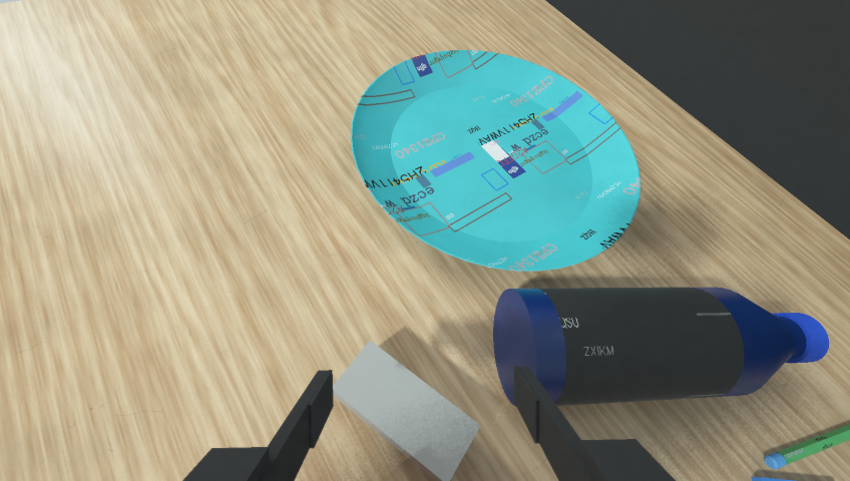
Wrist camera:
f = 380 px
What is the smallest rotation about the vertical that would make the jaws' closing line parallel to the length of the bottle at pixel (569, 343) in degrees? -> About 3 degrees
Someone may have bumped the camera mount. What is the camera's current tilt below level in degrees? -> About 58 degrees
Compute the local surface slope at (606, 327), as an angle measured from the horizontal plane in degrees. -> About 0 degrees
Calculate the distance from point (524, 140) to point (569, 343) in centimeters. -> About 21 centimeters
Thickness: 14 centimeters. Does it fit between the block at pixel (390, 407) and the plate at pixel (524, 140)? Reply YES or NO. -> NO
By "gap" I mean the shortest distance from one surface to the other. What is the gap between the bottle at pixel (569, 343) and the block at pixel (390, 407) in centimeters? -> About 2 centimeters
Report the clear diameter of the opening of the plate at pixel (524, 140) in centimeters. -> About 23 centimeters
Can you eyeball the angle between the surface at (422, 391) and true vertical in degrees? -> About 90 degrees
